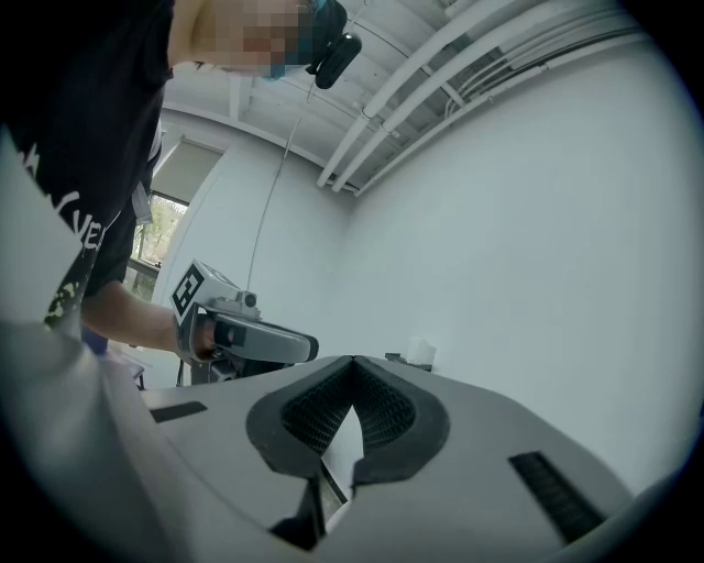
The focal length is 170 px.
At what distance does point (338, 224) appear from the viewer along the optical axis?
1.784 meters

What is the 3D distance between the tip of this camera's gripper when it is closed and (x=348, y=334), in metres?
1.073

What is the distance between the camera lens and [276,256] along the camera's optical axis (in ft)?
4.674

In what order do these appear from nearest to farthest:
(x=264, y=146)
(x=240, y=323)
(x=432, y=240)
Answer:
(x=240, y=323)
(x=432, y=240)
(x=264, y=146)

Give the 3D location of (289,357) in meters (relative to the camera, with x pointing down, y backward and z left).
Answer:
(0.079, -0.144, 0.060)

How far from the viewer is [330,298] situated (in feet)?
5.108

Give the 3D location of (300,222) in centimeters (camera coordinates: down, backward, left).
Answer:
(-52.6, -157.8, 51.4)

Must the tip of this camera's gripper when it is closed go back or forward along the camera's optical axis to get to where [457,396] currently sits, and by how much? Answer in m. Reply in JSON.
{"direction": "back", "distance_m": 0.050}

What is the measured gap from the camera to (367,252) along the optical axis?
1257mm

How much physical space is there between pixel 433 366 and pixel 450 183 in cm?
90.7

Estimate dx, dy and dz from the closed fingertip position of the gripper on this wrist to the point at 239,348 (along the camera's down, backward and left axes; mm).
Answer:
(17, -28, 102)

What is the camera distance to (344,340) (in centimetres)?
112.9

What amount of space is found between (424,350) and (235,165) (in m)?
2.112

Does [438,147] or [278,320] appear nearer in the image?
[438,147]

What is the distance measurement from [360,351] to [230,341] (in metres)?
0.921

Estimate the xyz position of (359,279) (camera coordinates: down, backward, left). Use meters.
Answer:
(0.034, -1.236, -0.050)

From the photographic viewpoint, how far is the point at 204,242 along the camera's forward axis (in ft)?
3.660

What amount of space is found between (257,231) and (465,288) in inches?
62.25

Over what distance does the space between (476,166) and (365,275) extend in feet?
3.087

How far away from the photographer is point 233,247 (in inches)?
49.06

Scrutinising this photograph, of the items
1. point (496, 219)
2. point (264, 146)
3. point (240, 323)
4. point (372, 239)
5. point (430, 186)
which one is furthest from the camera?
point (264, 146)

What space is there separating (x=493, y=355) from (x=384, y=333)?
1.709ft

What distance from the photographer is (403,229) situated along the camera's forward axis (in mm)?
995

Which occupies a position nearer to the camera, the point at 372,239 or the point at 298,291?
the point at 372,239

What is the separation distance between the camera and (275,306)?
1365 mm

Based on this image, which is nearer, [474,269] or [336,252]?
[474,269]

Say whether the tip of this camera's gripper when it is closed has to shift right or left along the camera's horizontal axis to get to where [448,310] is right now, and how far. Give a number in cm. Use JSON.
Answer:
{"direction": "right", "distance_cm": 38.3}
